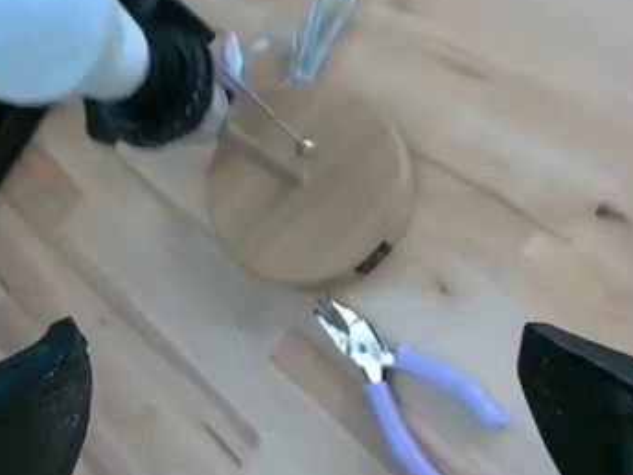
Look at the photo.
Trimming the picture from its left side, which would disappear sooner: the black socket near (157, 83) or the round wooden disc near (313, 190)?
The black socket.
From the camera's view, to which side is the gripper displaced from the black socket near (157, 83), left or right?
Right.
